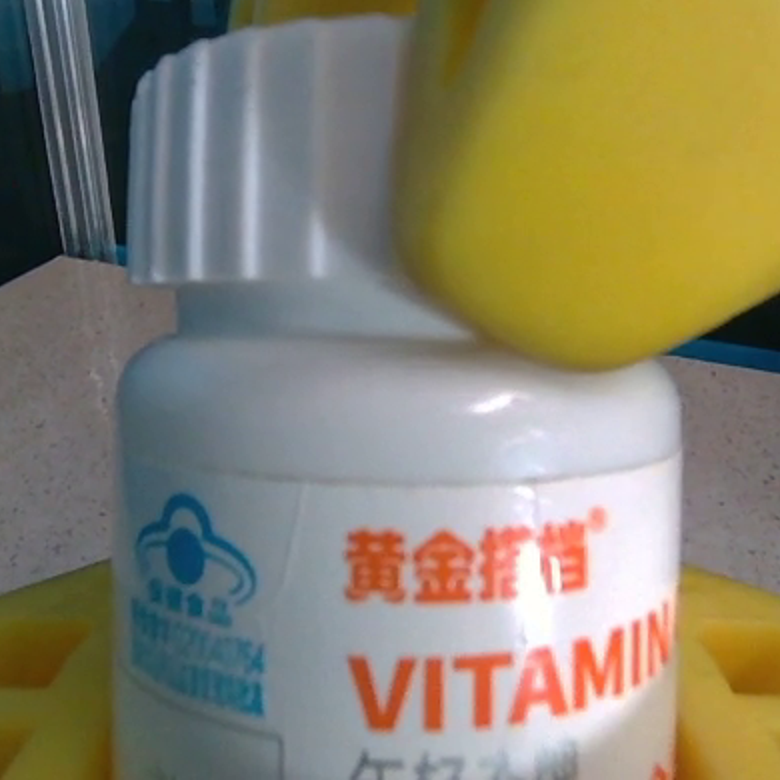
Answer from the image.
If this image were a map with north pointing down, which of the white ribbed cap at (263,129) or the white bottle at (395,541) would lie further north?
the white bottle
Scanning the photo bottom row first and moving up, which gets encountered later, the white bottle at (395,541) or the white ribbed cap at (263,129)?
the white ribbed cap
